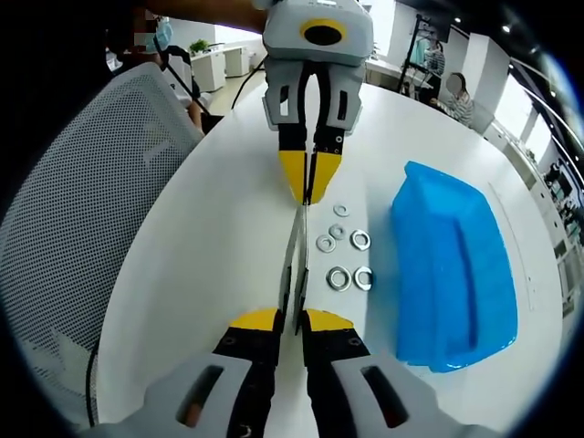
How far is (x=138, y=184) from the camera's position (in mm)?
176

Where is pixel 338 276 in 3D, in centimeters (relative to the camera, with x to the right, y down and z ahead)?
(3.5, 4.0, 14.1)

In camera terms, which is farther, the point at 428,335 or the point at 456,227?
the point at 456,227

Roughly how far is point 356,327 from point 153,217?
0.683 feet

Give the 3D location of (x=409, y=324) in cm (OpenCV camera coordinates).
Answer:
(8.0, 7.0, 10.2)

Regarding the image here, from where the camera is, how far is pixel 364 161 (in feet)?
0.743

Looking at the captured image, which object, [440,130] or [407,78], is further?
[407,78]

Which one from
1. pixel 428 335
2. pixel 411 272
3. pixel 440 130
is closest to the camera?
pixel 428 335

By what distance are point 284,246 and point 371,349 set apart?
4.13 inches

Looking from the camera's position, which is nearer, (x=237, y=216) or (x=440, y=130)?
(x=237, y=216)

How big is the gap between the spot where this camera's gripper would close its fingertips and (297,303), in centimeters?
0.6

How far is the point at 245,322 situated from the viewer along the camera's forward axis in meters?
0.087

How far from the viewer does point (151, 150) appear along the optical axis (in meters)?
0.185

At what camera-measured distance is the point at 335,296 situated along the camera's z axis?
13.2 cm

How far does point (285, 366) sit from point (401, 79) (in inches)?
83.14

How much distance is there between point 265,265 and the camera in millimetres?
142

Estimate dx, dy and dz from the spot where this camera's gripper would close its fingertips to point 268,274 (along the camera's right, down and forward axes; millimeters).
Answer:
(-22, -24, 13)

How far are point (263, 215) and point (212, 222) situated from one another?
4.7 cm

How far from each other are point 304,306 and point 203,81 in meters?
3.672

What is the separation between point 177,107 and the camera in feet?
0.647

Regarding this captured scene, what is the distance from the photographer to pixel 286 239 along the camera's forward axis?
0.157 m

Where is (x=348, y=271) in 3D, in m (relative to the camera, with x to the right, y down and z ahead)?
(0.042, 0.037, 0.142)

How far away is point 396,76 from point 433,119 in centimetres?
163.3

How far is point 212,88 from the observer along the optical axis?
243.9 cm

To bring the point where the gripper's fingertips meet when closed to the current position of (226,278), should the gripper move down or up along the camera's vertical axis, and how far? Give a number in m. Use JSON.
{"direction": "up", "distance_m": 0.020}

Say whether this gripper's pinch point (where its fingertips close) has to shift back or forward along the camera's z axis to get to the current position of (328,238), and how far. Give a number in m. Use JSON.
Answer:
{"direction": "forward", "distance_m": 0.033}

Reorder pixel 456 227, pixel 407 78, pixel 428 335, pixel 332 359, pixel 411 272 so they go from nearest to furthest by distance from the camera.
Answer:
1. pixel 332 359
2. pixel 428 335
3. pixel 411 272
4. pixel 456 227
5. pixel 407 78
